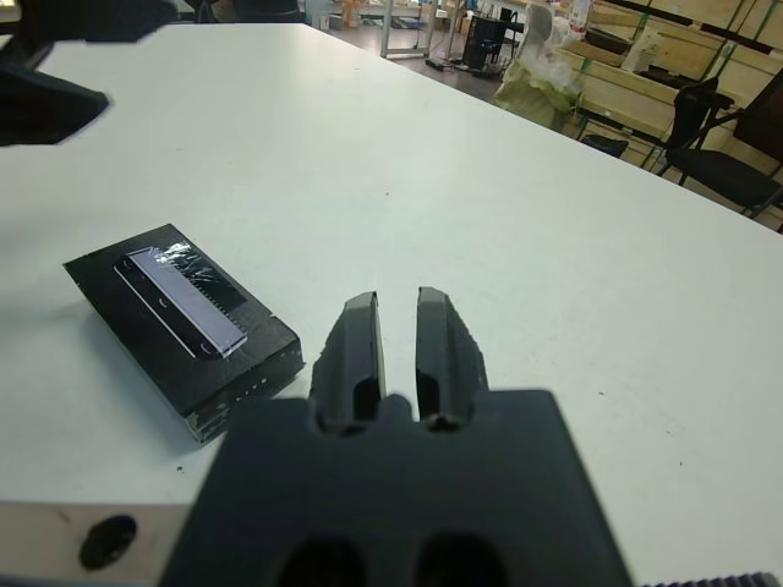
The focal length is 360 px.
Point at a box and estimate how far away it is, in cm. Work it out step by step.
Location: (211, 345)
Edge pixels: (134, 357), (233, 280)
Size in pixels = √((233 − 134)² + (357 − 280)²) = 125 px
Actual size ≈ 5.5 cm
Depth = focal length × actual size / size in pixels = 360 × 5.5 / 125 = 15.8 cm
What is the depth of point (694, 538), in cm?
15.8
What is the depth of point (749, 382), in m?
0.236
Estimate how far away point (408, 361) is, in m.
0.202
